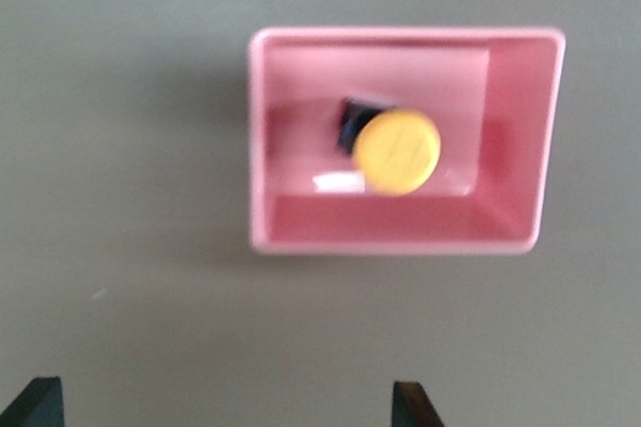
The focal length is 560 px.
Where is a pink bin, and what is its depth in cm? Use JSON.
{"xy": [486, 81], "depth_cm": 32.7}
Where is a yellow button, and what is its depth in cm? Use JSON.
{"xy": [397, 149], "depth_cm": 25.9}
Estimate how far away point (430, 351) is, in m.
0.381
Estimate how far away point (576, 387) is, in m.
0.389
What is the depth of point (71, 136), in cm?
33.9
